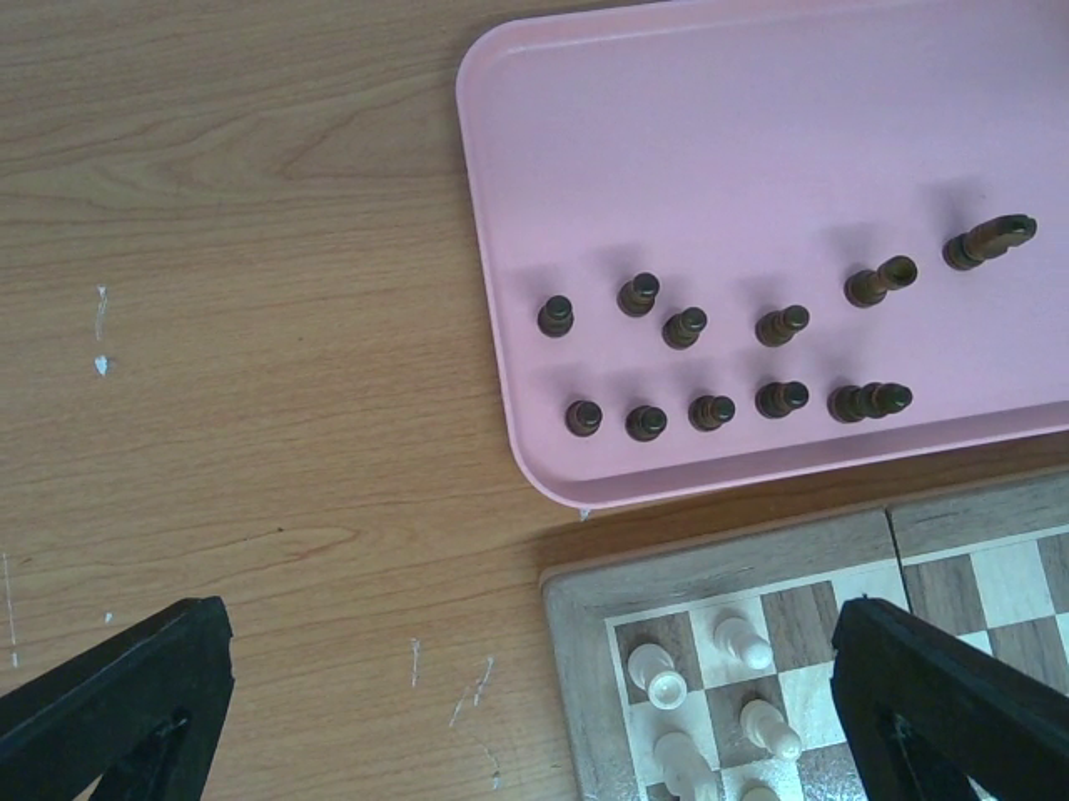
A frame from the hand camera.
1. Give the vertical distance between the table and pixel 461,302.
0.0 in
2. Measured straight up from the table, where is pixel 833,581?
1.0 in
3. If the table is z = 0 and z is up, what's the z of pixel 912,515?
1.0 in
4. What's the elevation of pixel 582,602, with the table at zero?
1.0 in
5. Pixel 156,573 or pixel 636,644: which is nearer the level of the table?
pixel 156,573
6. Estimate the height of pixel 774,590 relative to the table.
1.0 in
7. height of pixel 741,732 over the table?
1.0 in
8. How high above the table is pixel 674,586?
1.0 in
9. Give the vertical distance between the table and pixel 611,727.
1.0 in
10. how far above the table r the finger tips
7.3 in
